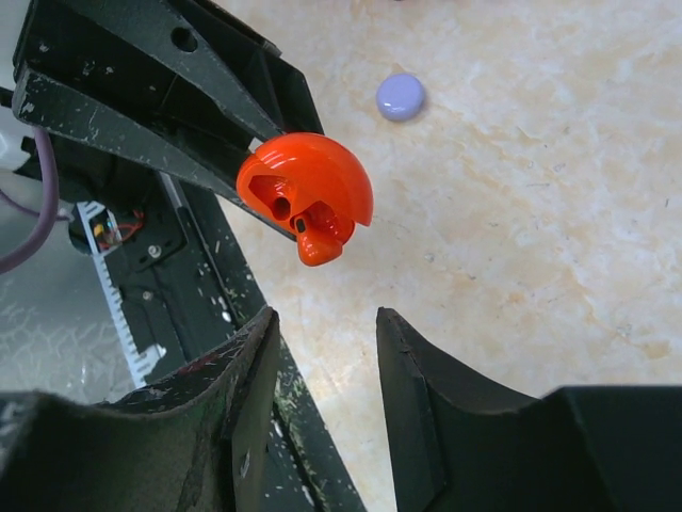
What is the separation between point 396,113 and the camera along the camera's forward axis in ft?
1.395

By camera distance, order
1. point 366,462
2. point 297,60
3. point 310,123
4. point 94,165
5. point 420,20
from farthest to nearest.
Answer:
1. point 297,60
2. point 420,20
3. point 94,165
4. point 366,462
5. point 310,123

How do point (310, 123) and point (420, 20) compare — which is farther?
point (420, 20)

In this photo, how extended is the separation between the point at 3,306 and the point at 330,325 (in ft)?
1.381

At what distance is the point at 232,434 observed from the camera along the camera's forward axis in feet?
0.248

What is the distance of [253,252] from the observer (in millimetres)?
448

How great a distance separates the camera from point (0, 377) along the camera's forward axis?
48.6 cm

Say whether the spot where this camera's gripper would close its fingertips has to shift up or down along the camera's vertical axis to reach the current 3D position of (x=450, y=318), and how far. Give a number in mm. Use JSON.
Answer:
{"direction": "down", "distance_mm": 34}

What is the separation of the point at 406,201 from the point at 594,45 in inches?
9.35

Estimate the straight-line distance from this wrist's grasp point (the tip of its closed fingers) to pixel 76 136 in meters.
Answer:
0.121

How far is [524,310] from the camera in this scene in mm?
366

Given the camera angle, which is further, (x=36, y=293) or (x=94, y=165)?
(x=36, y=293)

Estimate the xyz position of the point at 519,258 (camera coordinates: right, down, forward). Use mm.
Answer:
(162, -1, 377)

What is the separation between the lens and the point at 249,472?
9.2 centimetres

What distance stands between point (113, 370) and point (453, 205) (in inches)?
15.75

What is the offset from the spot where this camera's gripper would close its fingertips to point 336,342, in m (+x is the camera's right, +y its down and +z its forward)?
(-0.001, 0.060, 0.254)

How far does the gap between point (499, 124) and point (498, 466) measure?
1.371 feet

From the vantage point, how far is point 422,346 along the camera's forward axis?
106 millimetres

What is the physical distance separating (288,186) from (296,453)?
12.81 inches

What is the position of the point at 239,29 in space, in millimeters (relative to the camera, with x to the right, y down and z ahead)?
(-44, -101, 181)

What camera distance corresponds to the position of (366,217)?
0.477 ft

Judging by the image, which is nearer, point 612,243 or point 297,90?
point 297,90

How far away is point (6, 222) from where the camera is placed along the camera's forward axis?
1.793 feet

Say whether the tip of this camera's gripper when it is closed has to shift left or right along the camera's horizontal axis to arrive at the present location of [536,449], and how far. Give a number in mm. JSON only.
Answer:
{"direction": "right", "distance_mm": 23}

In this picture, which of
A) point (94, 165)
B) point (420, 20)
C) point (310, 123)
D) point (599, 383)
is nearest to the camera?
point (310, 123)

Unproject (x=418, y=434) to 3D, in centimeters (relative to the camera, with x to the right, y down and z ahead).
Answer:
(1.4, 3.2, 7.6)

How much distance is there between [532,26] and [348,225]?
406 millimetres
